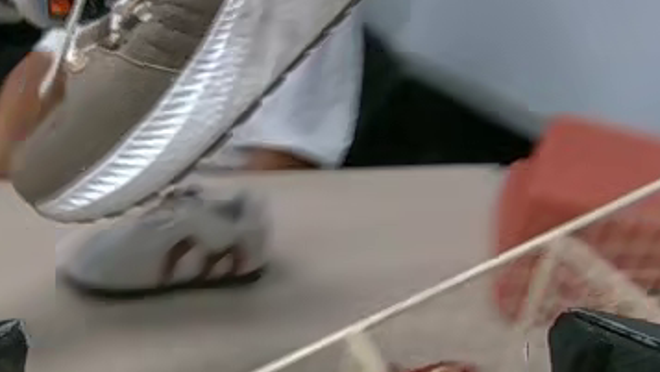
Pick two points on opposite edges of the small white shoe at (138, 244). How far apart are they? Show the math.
Physical size ≈ 13.7 cm
Opposite edges: (68, 252), (269, 230)
Size in the image = √((269 − 68)² + (252 − 230)²) = 202 px
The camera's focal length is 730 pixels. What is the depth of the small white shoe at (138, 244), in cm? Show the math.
Depth = focal length × physical size / size in the image = 730 × 13.7 / 202 = 49.5 cm
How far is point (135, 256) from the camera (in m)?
0.483
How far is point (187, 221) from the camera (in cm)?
49.7
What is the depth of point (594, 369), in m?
0.092
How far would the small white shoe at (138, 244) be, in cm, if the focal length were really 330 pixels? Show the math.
Depth = focal length × physical size / size in the image = 330 × 13.7 / 202 = 22.4 cm
